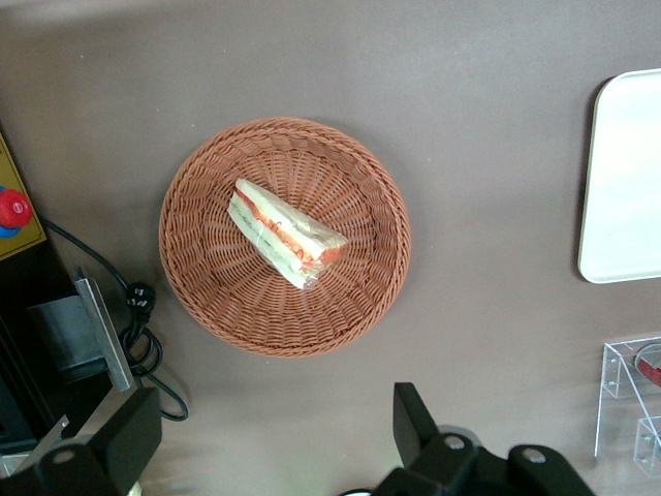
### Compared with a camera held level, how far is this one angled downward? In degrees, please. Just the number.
72

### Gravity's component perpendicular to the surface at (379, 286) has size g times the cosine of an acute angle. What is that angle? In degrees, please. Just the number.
57

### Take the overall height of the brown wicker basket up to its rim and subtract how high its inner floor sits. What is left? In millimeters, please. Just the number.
43

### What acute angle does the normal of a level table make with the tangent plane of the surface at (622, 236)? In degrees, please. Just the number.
89

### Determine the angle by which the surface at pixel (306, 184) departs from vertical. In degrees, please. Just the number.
88

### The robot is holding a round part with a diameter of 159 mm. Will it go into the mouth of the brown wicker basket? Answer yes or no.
Yes.

